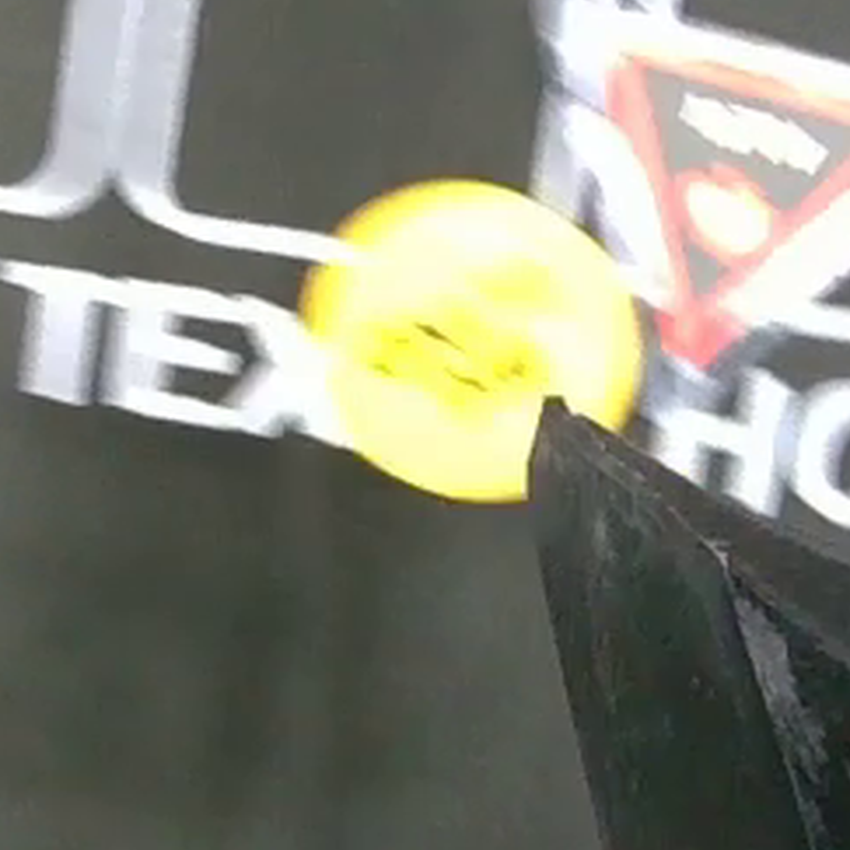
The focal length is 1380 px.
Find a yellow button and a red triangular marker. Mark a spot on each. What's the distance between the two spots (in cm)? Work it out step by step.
Yellow button: at (470, 341), depth: about 22.7 cm
Red triangular marker: at (757, 190), depth: about 22.5 cm
Difference across the image: about 5.3 cm
Depth difference = 22.7 - 22.5 = 0.2 cm
Distance = sqrt(difference across the image^2 + depth difference^2) = sqrt(5.3^2 + 0.2^2) = 5.3 cm
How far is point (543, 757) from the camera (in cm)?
23.4
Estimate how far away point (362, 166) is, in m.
0.229
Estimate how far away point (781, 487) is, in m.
0.228
